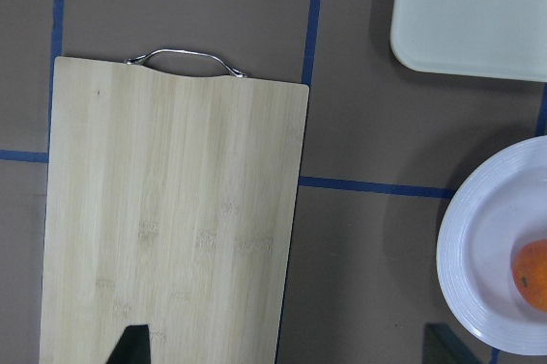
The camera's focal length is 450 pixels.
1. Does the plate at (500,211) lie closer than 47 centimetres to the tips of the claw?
yes
